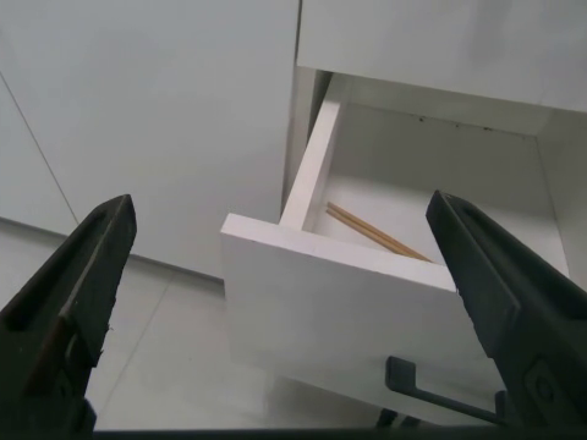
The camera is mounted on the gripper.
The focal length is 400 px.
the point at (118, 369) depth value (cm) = 70.2
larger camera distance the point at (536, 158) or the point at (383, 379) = point at (536, 158)
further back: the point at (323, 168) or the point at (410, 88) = point at (410, 88)
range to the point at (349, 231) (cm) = 48.7
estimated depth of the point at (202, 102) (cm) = 43.9
